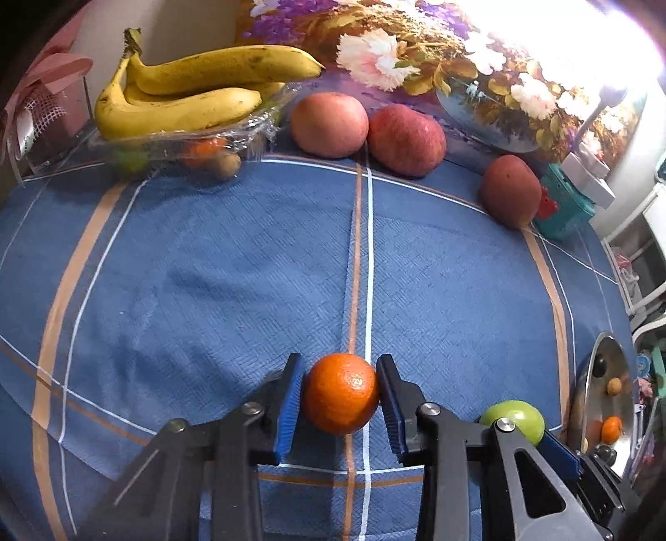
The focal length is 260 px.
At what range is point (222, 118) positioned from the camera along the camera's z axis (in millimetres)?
138

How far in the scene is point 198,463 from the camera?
0.058 m

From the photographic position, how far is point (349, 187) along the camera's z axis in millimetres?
197

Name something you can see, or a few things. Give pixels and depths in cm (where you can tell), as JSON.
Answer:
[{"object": "blue checked tablecloth", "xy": [209, 270], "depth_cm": 14.3}, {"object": "pink-ribboned package", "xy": [45, 104]}]

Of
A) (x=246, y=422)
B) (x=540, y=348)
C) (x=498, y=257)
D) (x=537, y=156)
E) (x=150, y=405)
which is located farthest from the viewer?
(x=537, y=156)

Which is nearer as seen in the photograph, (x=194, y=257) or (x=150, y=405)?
(x=150, y=405)

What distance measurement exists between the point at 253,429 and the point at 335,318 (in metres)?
0.086

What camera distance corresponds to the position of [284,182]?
18.7 cm

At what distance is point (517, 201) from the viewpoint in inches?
7.82

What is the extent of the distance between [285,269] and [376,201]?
9.6 centimetres

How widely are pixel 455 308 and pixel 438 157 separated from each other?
143 millimetres

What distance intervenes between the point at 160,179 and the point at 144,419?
189mm

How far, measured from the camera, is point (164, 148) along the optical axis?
0.461 feet

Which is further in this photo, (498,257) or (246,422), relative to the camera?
(498,257)

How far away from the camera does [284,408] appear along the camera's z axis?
7.8 cm

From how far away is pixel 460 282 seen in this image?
17.7 centimetres

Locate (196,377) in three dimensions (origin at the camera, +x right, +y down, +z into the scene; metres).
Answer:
(-0.074, 0.045, 0.116)

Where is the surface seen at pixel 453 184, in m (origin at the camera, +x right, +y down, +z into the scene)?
(0.126, -0.117, 0.240)
